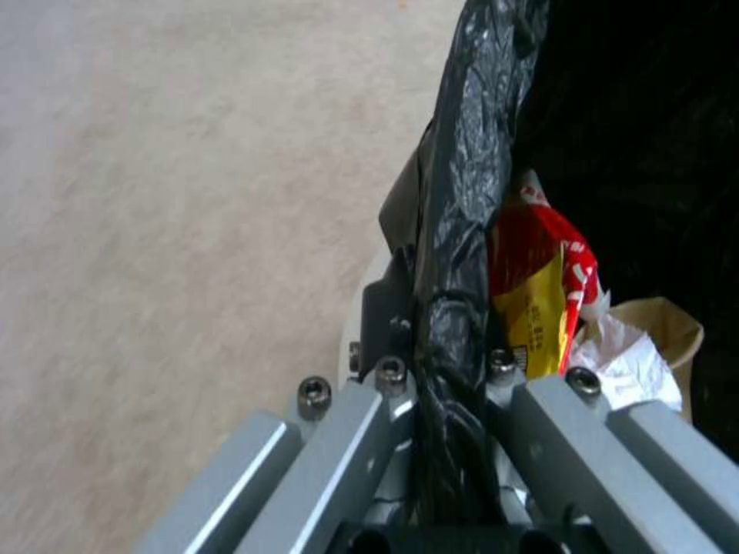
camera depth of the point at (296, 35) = 69.1 cm
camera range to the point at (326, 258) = 50.9 cm
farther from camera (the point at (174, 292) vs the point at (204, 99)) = the point at (204, 99)
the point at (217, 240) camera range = 51.2 cm
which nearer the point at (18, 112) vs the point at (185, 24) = the point at (18, 112)
